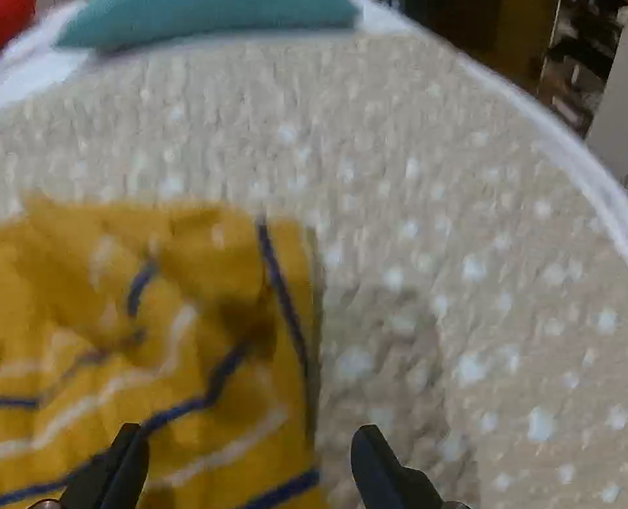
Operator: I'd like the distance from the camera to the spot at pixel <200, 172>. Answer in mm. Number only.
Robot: 272
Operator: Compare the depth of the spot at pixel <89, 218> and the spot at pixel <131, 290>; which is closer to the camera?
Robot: spot at pixel <131, 290>
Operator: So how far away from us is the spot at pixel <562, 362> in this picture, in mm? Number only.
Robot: 187
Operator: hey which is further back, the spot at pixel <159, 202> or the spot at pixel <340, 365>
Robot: spot at pixel <159, 202>
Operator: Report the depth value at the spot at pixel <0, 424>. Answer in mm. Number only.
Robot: 124
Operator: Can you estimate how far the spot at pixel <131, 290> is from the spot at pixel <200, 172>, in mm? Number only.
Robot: 127
